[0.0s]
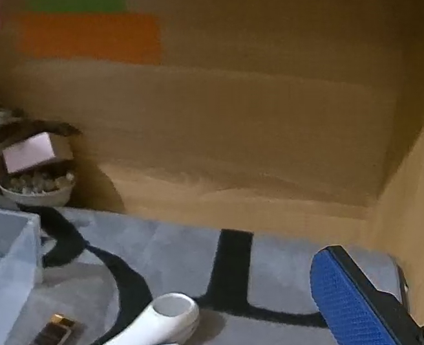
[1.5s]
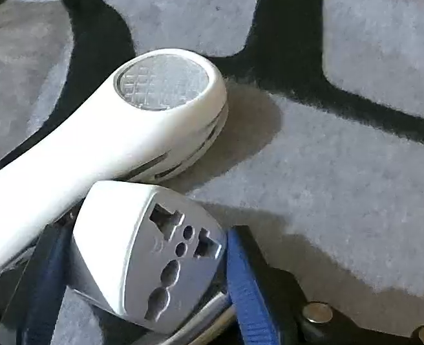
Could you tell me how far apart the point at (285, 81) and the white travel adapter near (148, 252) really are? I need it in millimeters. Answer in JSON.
{"value_mm": 120}

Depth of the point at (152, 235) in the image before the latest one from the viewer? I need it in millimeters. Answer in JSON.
{"value_mm": 480}

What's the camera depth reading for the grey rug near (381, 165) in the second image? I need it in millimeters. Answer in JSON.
{"value_mm": 167}

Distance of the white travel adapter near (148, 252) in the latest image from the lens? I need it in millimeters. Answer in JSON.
{"value_mm": 101}

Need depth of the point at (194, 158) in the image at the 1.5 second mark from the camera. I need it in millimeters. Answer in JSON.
{"value_mm": 150}

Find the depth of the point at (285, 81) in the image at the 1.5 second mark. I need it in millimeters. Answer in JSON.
{"value_mm": 188}

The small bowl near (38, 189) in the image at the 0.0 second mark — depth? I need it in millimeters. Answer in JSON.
{"value_mm": 466}

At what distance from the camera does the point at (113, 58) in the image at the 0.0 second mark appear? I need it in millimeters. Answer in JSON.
{"value_mm": 496}

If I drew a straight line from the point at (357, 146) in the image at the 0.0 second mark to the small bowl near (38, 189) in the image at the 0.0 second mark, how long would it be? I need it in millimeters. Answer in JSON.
{"value_mm": 415}

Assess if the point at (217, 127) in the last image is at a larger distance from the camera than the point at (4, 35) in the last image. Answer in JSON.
{"value": false}

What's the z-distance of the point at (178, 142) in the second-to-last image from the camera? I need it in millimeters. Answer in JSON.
{"value_mm": 530}

